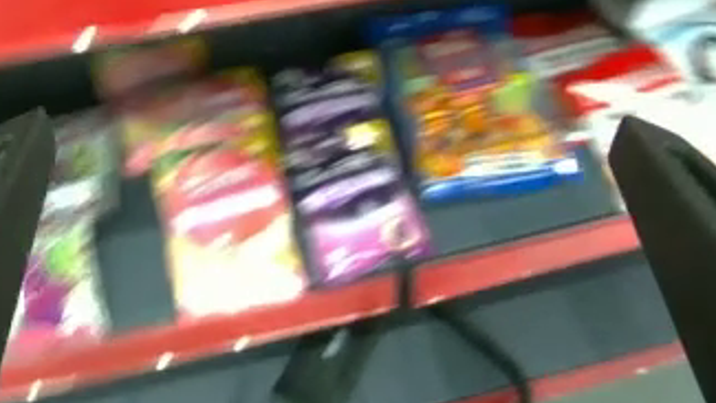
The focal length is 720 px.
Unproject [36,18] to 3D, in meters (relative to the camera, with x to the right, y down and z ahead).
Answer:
(-0.141, -0.080, 0.299)

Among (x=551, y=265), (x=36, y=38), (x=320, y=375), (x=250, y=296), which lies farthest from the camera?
(x=320, y=375)

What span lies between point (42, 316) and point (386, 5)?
0.479m

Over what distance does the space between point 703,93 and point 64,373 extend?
70.1cm

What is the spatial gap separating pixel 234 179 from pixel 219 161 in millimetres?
24

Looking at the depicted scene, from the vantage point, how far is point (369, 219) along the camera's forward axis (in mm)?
688

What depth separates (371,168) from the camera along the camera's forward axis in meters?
0.716

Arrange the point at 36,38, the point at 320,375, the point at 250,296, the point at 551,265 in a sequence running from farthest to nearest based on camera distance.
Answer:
1. the point at 320,375
2. the point at 551,265
3. the point at 250,296
4. the point at 36,38

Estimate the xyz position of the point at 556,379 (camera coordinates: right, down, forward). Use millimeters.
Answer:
(284, 259, 1088)

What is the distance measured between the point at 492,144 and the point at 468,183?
5.3 centimetres

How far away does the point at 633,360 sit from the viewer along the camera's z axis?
3.651 ft

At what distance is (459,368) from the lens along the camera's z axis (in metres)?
1.056

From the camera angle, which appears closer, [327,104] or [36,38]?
[36,38]

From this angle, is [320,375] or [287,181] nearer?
[287,181]

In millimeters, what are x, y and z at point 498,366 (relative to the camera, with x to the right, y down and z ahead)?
(198, 237, 1064)

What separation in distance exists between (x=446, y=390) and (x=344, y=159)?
0.464 m

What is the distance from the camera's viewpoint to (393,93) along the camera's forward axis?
29.62 inches

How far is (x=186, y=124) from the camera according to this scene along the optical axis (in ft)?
2.321

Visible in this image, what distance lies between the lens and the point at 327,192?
70.0 centimetres

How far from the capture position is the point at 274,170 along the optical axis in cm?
68.2

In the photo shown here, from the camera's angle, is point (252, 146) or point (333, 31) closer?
point (252, 146)

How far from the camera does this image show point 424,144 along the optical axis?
28.30 inches

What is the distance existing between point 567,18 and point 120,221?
565 mm
